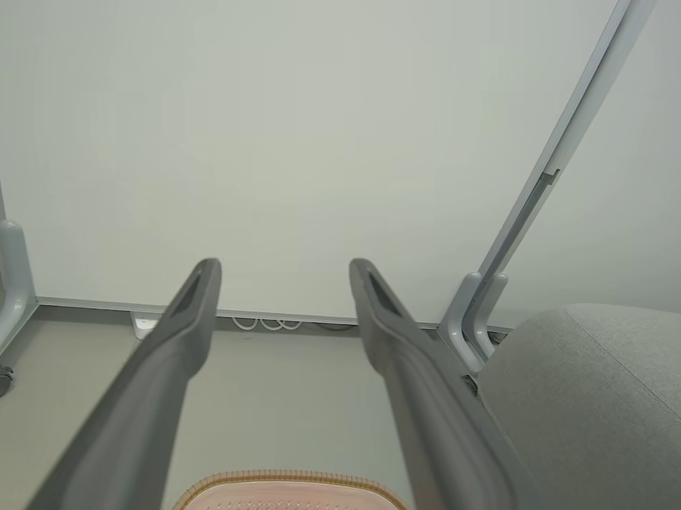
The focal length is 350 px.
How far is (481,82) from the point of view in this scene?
0.620m

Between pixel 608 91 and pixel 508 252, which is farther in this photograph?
pixel 508 252

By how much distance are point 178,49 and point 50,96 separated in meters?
0.208

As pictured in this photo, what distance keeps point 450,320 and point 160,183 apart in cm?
74.0

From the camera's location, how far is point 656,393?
46.0 cm

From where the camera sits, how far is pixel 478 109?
64.5cm

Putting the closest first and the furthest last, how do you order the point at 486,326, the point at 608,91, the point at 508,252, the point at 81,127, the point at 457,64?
the point at 81,127
the point at 457,64
the point at 608,91
the point at 508,252
the point at 486,326

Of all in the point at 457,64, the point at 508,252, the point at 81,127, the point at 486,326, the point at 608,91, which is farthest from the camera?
the point at 486,326

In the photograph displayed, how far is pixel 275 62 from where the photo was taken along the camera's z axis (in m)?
0.518

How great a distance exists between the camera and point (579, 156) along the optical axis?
75.7cm

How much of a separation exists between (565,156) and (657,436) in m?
0.527

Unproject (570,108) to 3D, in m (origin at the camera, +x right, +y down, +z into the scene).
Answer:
(0.431, -0.278, 0.691)

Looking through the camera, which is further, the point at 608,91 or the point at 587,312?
the point at 608,91

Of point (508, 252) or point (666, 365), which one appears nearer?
point (666, 365)

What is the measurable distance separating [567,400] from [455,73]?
53.3 cm

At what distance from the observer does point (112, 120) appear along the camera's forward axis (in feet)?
1.624

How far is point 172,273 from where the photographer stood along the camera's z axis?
2.163ft

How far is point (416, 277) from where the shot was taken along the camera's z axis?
82.3 cm

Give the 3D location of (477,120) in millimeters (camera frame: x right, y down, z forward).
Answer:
(247, -245, 656)

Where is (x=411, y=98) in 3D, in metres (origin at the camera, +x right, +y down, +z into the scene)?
(0.119, -0.267, 0.603)

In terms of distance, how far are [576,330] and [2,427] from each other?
2.966ft

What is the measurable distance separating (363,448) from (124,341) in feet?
1.717

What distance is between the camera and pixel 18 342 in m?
0.601
